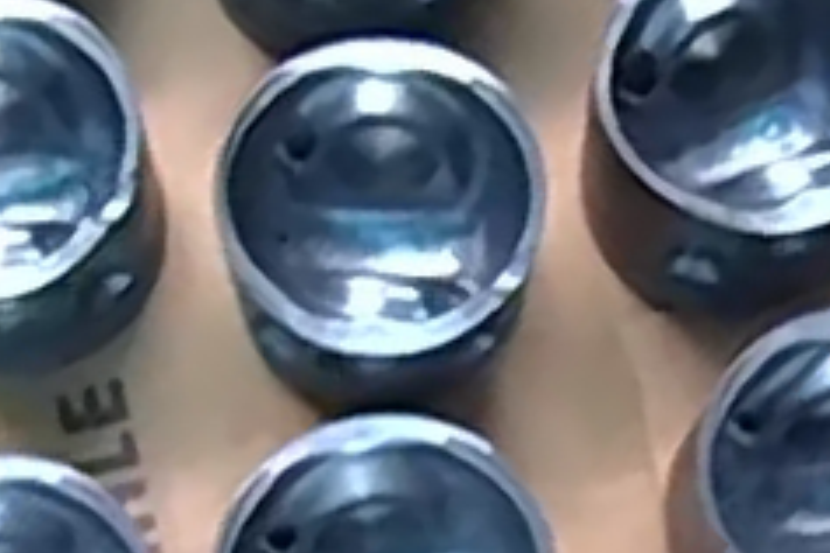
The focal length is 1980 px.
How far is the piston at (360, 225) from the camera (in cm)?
55.2
